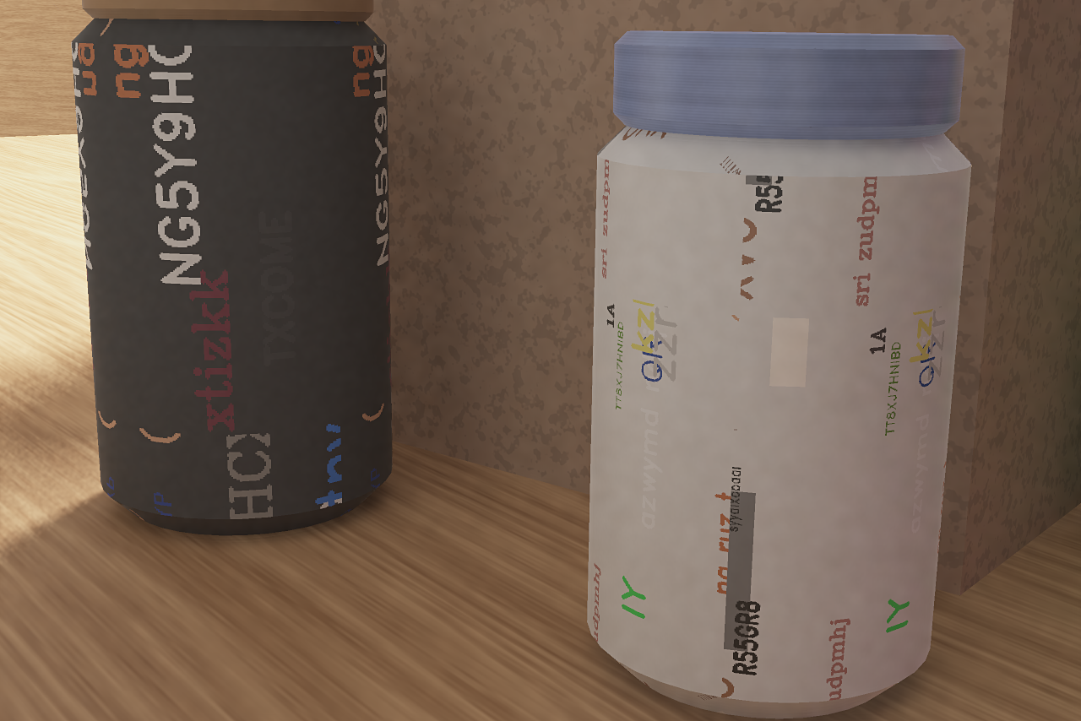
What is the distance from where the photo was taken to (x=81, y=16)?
3.211m

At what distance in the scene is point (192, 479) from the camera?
0.296 metres

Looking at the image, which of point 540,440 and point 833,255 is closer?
point 833,255

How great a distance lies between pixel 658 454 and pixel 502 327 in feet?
0.423

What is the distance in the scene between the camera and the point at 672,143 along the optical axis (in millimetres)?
211

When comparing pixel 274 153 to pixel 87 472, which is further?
pixel 87 472

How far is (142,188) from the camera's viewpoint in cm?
28.3

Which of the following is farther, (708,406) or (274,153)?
(274,153)

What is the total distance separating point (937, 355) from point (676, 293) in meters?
0.043

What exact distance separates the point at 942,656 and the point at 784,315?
0.275 feet

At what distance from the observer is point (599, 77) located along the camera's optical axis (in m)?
0.311

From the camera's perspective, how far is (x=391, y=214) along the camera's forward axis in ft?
1.180

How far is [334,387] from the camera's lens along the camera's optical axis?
301mm

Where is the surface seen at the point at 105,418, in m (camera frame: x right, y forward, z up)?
(-0.096, 0.306, -0.013)

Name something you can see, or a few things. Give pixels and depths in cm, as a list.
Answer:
- jar [774, 363]: 20.7 cm

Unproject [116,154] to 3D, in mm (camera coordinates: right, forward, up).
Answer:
(-87, 284, 42)

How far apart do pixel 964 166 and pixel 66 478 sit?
9.05 inches

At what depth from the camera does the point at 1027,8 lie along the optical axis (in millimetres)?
256
